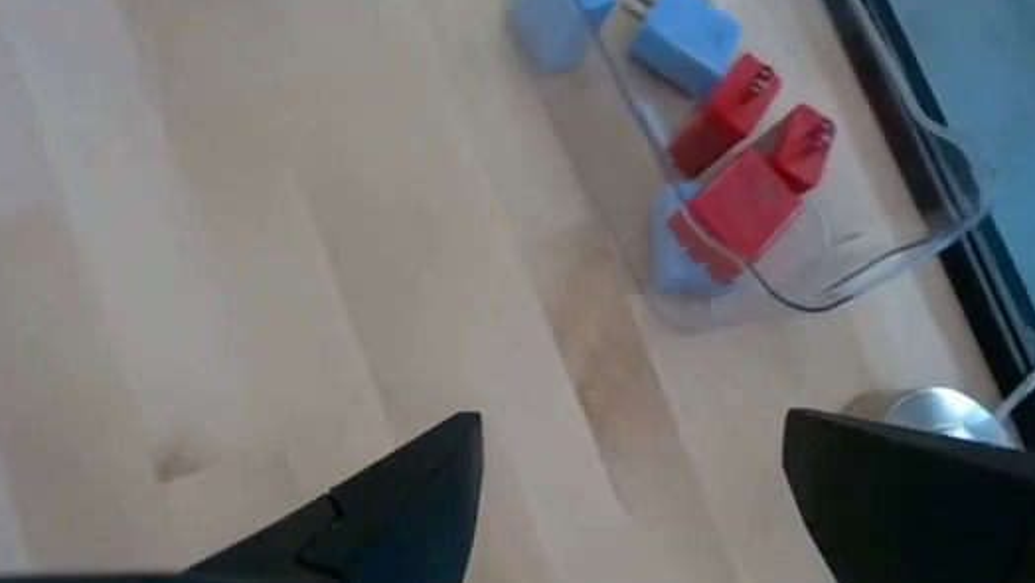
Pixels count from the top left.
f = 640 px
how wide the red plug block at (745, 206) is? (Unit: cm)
4.3 cm
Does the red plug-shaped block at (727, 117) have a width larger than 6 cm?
No
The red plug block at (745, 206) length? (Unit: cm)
6.1 cm
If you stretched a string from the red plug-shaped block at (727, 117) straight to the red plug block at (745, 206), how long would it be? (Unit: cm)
5.1 cm
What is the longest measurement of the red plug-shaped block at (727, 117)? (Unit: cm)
7.5 cm
